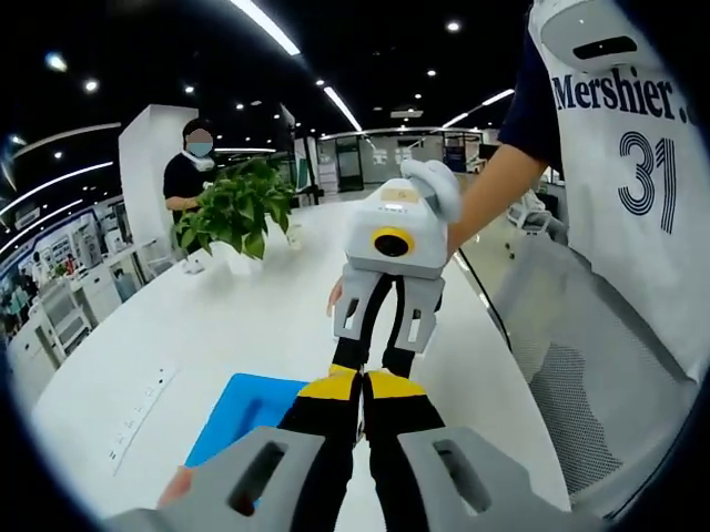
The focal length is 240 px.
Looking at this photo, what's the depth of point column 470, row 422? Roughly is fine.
20 cm.
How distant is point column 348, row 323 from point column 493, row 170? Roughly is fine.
25 cm.
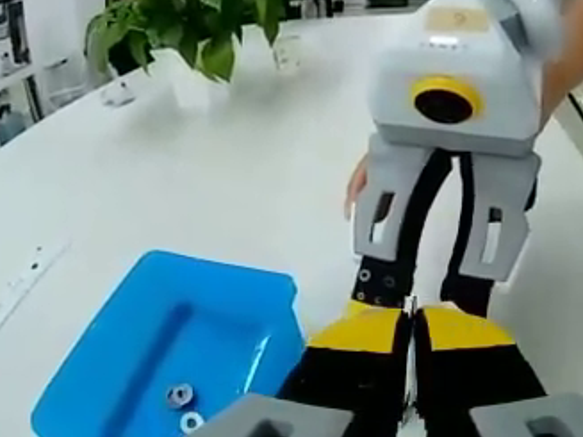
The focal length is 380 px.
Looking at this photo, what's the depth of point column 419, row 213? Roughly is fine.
18 cm.
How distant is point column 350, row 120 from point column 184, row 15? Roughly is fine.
32 cm.
